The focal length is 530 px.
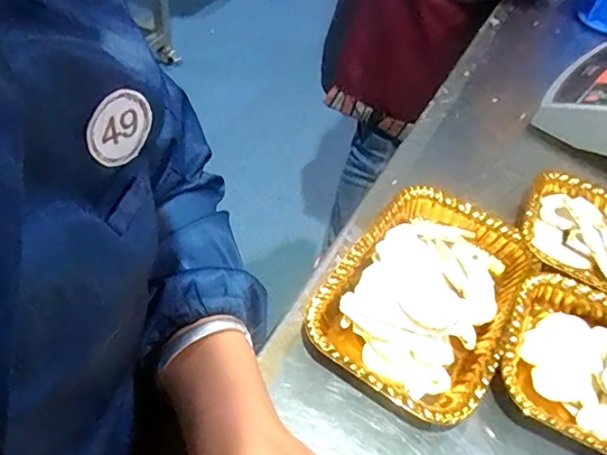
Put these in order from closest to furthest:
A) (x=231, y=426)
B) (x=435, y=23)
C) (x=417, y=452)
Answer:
1. (x=231, y=426)
2. (x=417, y=452)
3. (x=435, y=23)

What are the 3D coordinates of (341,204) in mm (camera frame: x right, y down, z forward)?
(80, -48, 1128)

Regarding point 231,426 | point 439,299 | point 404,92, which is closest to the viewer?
point 231,426

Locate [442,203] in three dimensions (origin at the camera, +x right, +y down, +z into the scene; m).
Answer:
(0.115, -0.020, 0.454)

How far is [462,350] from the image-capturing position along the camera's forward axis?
0.384 metres

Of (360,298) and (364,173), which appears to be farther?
(364,173)

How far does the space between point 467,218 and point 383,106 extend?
52.3 centimetres

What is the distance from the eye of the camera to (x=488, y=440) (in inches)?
13.68

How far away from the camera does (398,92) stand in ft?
2.947

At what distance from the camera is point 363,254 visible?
0.409m

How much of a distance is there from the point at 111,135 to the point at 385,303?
22.9cm

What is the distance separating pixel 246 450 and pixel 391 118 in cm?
75.3

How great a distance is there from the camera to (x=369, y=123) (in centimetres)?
96.2

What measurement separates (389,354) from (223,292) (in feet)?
0.394

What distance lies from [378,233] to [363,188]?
2.071ft

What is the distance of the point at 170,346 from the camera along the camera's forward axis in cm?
31.5

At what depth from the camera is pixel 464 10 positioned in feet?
2.573

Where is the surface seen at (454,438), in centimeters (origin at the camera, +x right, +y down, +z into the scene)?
(9.5, 13.3, 34.3)

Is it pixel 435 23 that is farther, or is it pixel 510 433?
pixel 435 23

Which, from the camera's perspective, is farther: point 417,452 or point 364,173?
point 364,173

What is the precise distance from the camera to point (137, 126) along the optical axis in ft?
0.685

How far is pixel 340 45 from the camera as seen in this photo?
0.931 meters

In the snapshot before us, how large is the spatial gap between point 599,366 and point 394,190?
0.672ft
